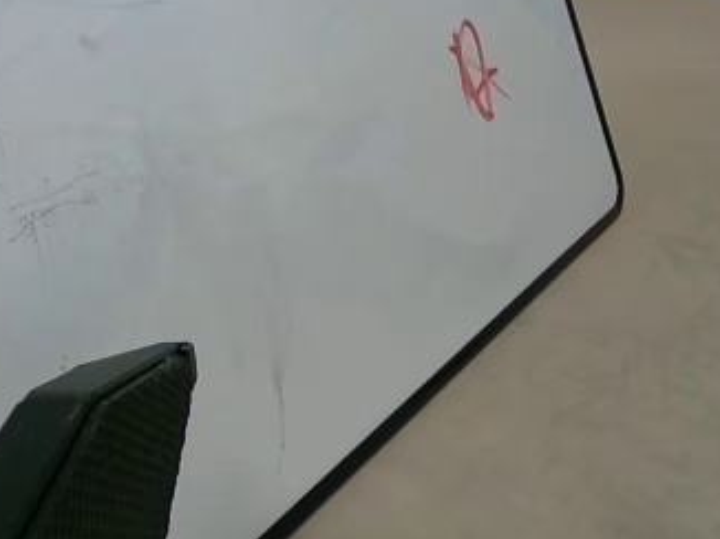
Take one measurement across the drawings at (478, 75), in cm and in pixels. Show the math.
Real size ≈ 2.9 cm
Edges: (459, 24), (494, 119)
Size in pixels = √((494 - 459)² + (119 - 24)²) = 101 px
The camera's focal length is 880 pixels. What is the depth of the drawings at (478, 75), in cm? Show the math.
Distance from the camera = focal length · real size / size in pixels = 880 · 2.9 / 101 = 25.3 cm
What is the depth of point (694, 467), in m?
0.200
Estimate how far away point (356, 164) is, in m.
0.209
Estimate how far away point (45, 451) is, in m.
0.071
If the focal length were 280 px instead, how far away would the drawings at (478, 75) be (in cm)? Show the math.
Distance from the camera = focal length · real size / size in pixels = 280 · 2.9 / 101 = 8.0 cm
